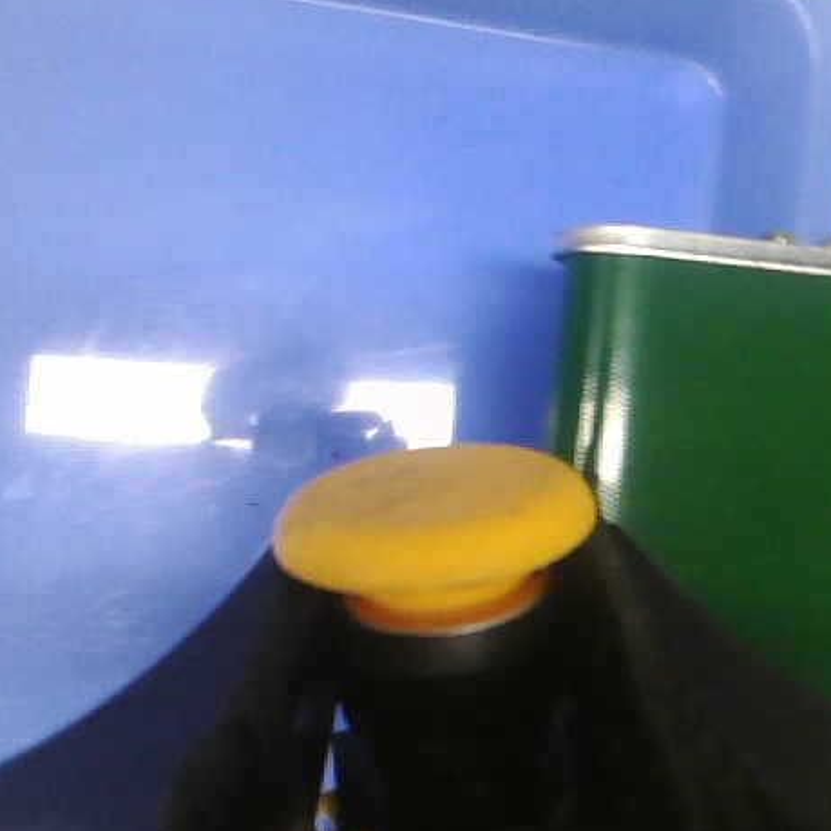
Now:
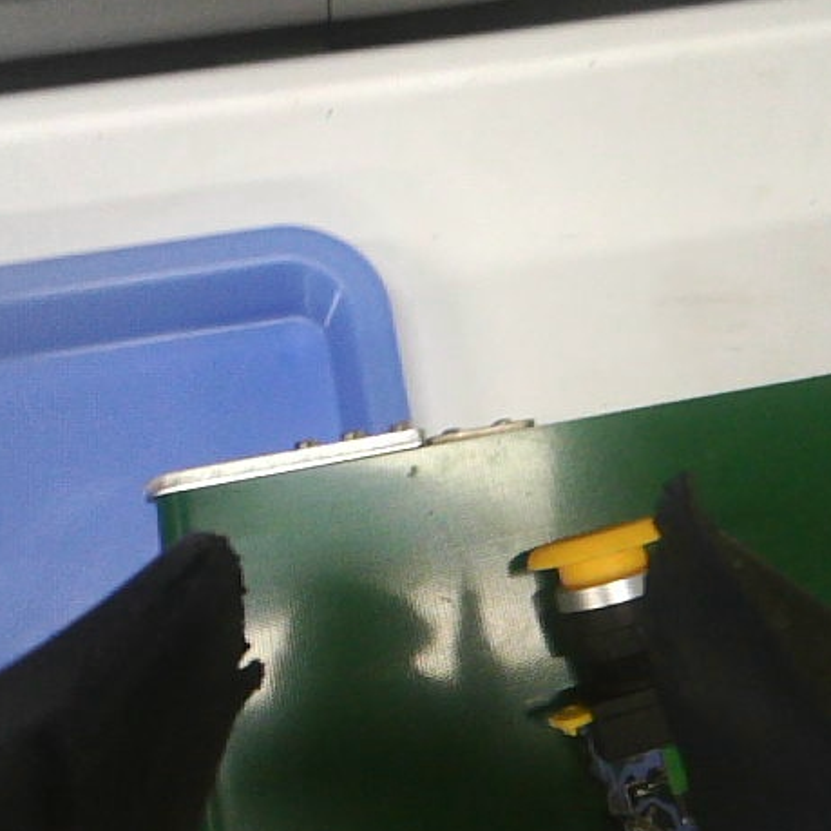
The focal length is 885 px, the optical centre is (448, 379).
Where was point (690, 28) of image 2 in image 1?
out of view
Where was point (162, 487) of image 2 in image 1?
[587, 242]
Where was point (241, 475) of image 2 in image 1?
[705, 256]
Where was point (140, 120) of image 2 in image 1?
out of view
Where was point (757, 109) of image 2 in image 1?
out of view
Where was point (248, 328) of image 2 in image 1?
[624, 60]
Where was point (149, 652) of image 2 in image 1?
on the gripper
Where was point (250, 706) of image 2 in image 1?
hidden
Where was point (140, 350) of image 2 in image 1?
[482, 46]
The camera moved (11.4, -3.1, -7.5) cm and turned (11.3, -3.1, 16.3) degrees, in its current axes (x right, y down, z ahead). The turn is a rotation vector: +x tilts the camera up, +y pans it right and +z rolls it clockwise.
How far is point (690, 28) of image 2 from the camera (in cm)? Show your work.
Match in image 1: out of view, so can't triangulate
Estimated depth ≈ 38.6 cm
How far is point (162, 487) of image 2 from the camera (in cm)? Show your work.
Match in image 1: (587, 242)
Lens distortion: small
Without the rotation = (587, 242) rotated by (-11.3, 3.1, -16.3) degrees = (614, 375)
Disparity in x = 614 - 162 = 452 px
Pixels from centre = 614 - 448 = 166 px
Depth = (focal length * move right - pixels from centre * move ahead) / disparity = (885 * 11.4 - 166 * (-7.5)) / 452 = (10089 - (-1245)) / 452 = 11334 / 452 = 25.1 cm
